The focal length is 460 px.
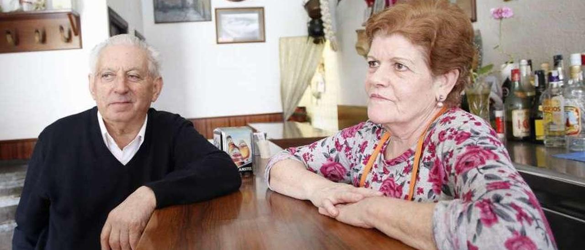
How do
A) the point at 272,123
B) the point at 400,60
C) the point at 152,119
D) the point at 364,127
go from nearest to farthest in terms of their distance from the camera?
the point at 400,60 < the point at 364,127 < the point at 152,119 < the point at 272,123

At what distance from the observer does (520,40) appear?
7.72ft

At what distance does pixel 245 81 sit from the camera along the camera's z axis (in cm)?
668

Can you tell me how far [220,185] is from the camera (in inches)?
54.8

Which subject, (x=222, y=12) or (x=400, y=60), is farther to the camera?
(x=222, y=12)

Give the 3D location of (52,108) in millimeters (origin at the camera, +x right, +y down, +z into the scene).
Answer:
(-2130, -144, 4105)

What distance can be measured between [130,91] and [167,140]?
8.6 inches

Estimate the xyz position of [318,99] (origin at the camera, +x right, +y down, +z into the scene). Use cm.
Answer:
(45, -44, 798)

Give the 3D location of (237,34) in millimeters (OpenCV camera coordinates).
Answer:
(-777, -1281, 6523)

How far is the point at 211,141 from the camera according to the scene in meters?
2.87

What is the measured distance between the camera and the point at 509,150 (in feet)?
6.19

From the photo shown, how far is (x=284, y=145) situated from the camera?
308 cm

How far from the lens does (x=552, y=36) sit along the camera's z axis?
2127mm

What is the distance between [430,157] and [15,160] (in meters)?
3.95

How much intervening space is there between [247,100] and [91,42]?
2.92 m

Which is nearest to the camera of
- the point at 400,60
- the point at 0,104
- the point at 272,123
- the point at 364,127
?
the point at 400,60

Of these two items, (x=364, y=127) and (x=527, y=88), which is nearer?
(x=364, y=127)

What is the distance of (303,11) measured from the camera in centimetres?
669

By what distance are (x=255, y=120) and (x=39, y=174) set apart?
5.23m

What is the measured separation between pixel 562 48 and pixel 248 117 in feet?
16.5

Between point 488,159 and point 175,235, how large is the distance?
0.66m

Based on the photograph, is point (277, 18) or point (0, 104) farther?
point (277, 18)

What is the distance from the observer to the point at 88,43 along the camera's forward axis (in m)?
4.06
